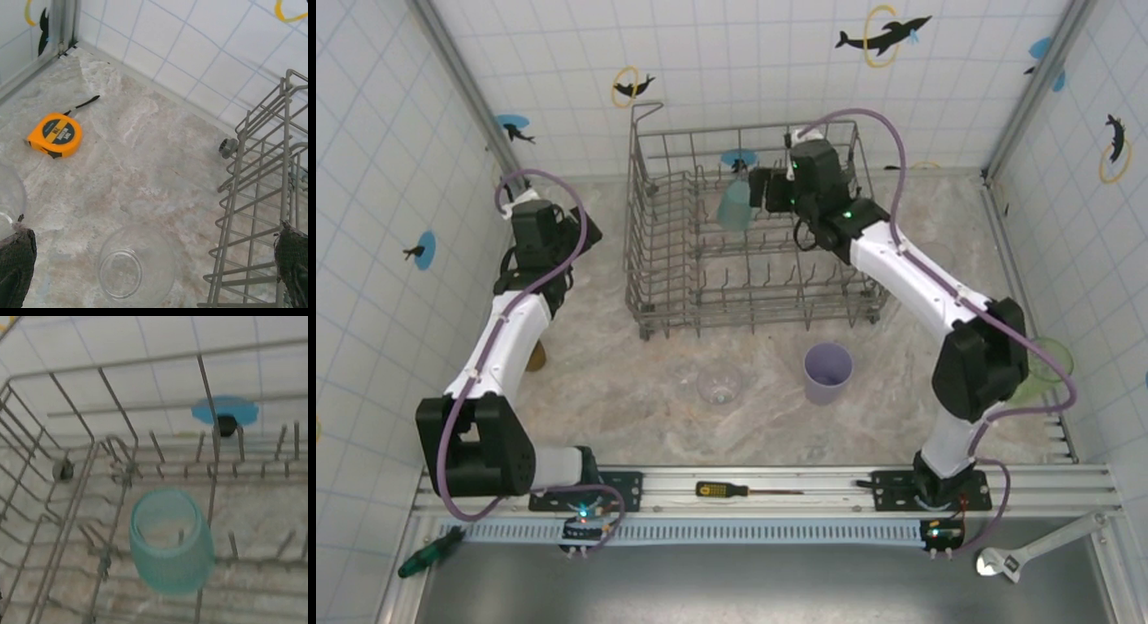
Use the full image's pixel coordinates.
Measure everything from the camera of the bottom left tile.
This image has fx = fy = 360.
Counting only the direction the gripper points, the teal cup at pixel column 170, row 539 is ahead of the jaw tips by 14.1 centimetres.
